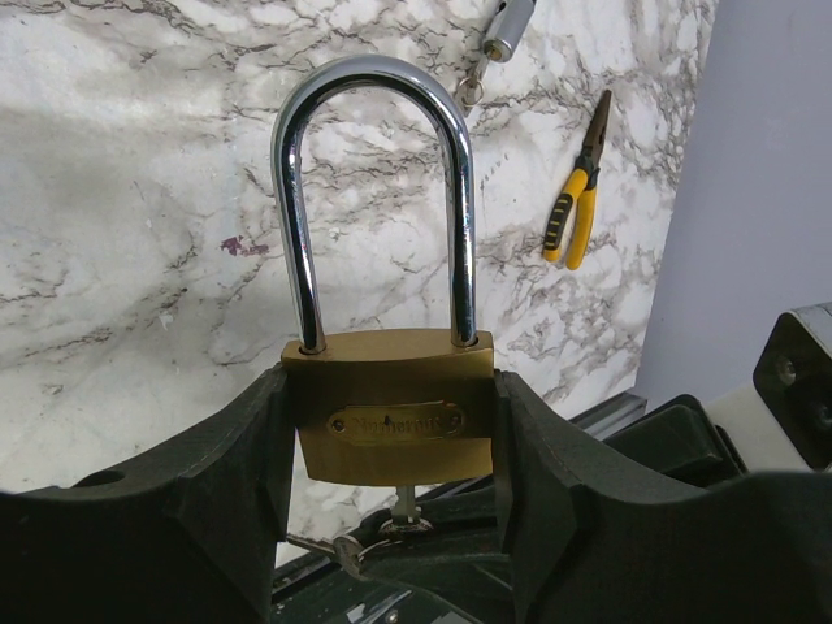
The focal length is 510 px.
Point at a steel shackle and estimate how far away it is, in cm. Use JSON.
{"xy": [371, 70], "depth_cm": 10.9}
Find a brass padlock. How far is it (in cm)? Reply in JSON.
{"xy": [391, 403], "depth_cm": 13.8}
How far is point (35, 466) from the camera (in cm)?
21.4
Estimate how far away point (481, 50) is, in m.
0.337
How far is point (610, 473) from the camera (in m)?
0.075
